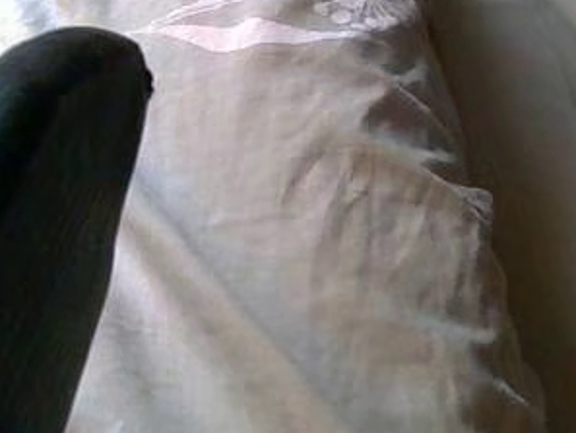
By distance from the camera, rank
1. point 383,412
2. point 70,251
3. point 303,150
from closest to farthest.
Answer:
point 70,251
point 383,412
point 303,150

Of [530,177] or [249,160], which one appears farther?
[530,177]

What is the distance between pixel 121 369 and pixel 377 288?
9.1 centimetres

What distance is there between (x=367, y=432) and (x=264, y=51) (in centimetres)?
18.3

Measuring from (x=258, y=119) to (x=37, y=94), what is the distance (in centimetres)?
26.3

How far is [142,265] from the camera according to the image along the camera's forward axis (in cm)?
30.5

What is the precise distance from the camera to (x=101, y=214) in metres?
0.090

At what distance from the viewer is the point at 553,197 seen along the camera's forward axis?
43.6 centimetres

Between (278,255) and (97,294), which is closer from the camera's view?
(97,294)

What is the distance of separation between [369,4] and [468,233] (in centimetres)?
13.6

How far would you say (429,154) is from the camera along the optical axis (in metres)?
0.325

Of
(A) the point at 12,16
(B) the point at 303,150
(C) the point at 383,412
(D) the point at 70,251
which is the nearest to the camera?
(D) the point at 70,251

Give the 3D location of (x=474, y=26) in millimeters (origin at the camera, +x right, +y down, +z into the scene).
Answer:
(129, -132, 522)

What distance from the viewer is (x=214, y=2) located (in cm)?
38.9

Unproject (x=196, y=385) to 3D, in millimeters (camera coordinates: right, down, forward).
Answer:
(-29, 55, 269)

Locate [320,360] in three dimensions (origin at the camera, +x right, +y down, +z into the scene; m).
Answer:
(0.012, 0.047, 0.262)

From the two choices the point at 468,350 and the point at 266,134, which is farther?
the point at 266,134

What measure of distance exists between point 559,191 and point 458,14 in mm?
163

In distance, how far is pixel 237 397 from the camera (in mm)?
262

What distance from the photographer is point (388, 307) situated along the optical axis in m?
0.273

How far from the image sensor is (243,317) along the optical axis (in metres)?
0.278

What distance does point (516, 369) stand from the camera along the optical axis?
285 mm

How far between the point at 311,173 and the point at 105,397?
108 millimetres
